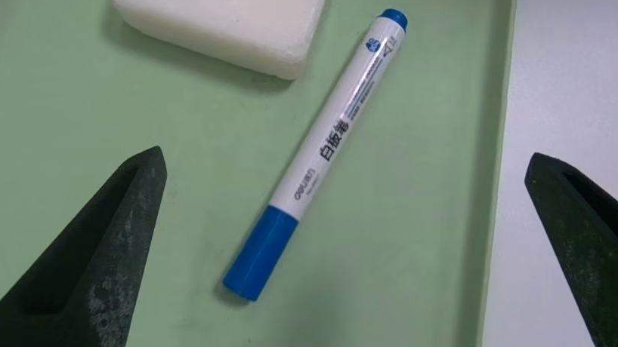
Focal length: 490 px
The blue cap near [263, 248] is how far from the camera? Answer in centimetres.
19.7 centimetres
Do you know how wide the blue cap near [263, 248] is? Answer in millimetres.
15 millimetres
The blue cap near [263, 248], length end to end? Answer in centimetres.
3.8 centimetres
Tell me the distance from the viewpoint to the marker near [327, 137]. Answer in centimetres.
20.6 centimetres
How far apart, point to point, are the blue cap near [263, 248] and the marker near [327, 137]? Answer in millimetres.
53 millimetres
